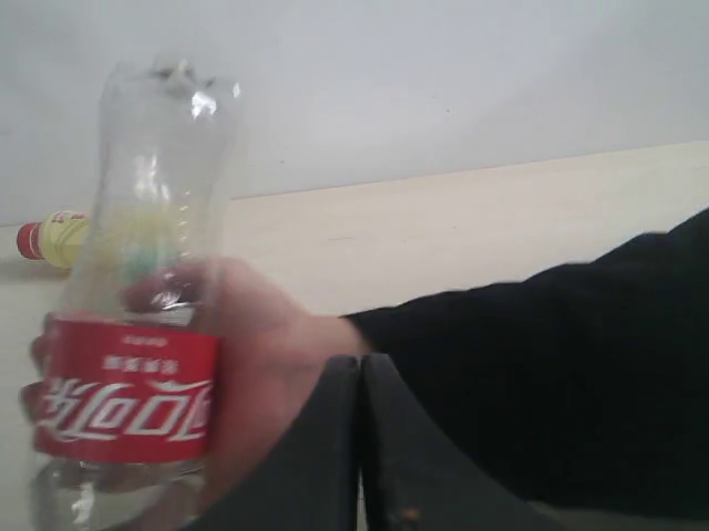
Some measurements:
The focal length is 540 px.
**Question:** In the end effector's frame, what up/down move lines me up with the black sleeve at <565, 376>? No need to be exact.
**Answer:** down 3 centimeters

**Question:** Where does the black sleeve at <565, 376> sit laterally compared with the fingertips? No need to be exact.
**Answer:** right 7 centimeters

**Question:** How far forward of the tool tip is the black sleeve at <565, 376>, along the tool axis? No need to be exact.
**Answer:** 6 centimeters

